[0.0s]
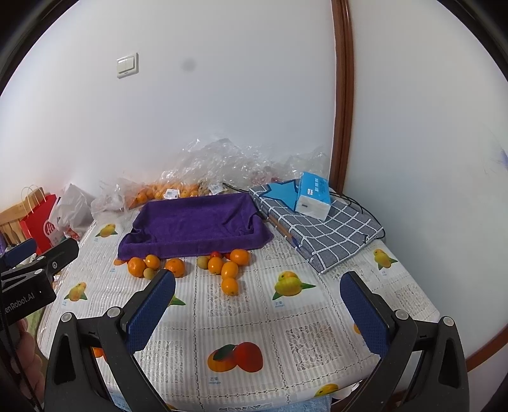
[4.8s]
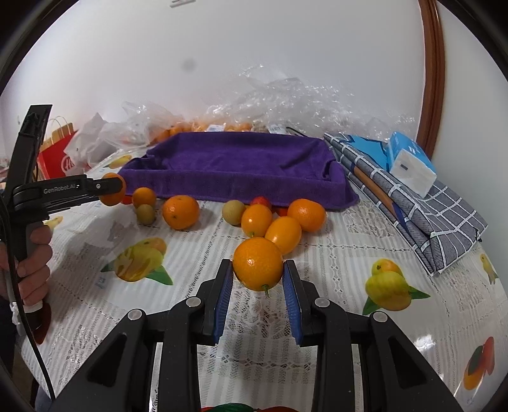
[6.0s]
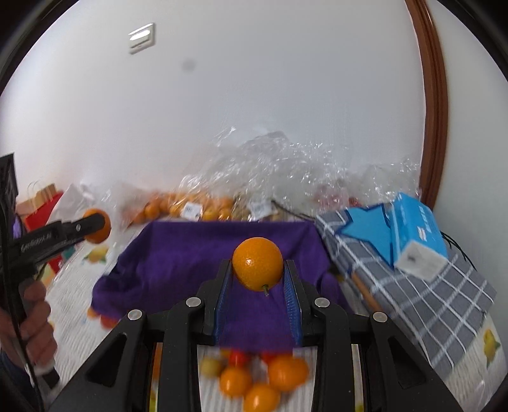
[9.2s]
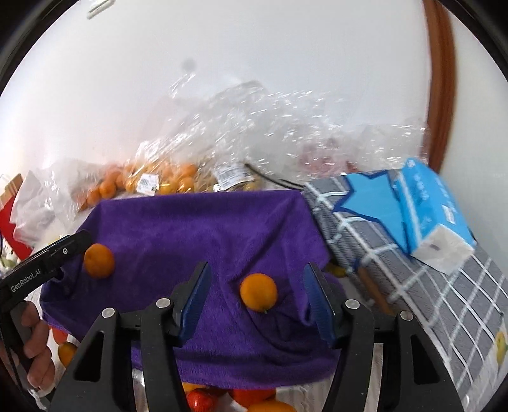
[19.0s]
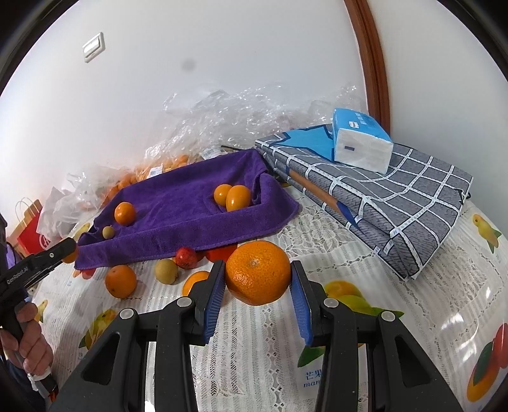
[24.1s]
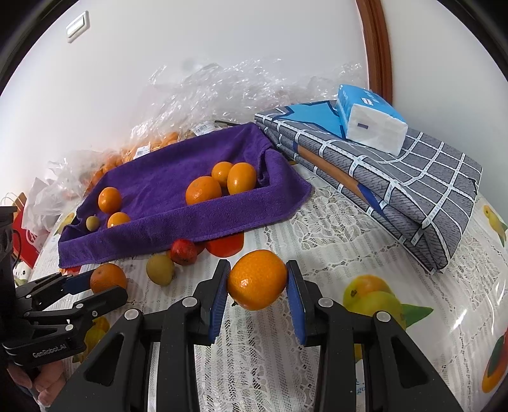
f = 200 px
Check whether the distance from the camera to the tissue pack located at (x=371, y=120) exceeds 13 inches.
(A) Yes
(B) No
B
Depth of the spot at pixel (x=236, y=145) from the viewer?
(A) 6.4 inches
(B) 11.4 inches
B
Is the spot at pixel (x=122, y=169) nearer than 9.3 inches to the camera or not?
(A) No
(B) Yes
A
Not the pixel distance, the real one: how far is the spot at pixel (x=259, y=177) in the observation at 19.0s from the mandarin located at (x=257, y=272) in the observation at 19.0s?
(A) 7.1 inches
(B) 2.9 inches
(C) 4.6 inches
A
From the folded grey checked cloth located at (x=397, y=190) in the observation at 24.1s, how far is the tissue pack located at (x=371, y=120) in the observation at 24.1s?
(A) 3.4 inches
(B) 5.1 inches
B
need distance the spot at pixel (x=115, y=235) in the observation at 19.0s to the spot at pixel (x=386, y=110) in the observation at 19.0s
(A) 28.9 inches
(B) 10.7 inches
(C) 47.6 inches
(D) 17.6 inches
A
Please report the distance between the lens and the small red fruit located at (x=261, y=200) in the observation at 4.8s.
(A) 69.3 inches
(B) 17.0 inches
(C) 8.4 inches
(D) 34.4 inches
C
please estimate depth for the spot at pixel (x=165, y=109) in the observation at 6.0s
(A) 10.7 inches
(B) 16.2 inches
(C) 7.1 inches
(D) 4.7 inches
B
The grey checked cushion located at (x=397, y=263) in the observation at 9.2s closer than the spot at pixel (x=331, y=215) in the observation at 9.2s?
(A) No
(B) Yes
B
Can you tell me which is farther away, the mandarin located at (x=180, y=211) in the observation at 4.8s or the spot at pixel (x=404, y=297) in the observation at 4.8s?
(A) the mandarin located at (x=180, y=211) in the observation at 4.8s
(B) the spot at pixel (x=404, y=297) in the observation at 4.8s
A
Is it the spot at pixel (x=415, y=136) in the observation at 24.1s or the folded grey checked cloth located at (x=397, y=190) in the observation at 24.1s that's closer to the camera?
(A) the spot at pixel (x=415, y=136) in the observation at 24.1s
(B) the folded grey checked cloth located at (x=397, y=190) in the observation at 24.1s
B
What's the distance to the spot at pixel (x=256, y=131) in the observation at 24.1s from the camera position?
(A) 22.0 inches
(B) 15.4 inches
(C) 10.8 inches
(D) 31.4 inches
C
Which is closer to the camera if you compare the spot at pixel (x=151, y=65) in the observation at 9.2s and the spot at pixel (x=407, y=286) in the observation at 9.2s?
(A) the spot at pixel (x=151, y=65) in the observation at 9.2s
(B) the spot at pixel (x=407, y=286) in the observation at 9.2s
B
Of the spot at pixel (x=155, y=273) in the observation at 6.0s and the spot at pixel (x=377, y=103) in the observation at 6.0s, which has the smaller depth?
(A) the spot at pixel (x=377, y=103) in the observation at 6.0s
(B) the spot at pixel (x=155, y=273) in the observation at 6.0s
B
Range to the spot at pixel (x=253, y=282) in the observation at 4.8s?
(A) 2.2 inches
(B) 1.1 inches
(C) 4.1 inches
C
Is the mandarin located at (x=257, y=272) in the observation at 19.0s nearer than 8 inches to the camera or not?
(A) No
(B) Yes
B
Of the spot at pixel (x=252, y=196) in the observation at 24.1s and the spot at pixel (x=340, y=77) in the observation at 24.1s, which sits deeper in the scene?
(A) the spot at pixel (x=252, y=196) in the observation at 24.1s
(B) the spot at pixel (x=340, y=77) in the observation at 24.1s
B
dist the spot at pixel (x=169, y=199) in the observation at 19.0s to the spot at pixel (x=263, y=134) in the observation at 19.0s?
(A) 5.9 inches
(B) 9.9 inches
B
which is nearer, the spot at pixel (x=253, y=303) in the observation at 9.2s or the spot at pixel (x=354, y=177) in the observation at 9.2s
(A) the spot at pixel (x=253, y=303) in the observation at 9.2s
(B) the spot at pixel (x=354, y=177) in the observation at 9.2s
A
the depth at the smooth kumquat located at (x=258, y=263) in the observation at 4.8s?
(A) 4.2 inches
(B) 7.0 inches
A
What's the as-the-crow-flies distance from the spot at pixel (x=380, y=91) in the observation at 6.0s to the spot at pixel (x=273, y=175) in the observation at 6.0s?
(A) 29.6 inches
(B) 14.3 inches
B
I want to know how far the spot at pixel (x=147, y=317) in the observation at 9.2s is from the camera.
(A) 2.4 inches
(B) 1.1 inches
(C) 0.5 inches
A
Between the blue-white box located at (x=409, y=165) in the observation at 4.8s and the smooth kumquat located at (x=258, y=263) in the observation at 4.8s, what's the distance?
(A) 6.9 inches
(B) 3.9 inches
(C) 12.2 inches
C
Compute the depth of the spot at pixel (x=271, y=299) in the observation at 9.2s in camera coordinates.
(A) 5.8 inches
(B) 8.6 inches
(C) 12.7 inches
A
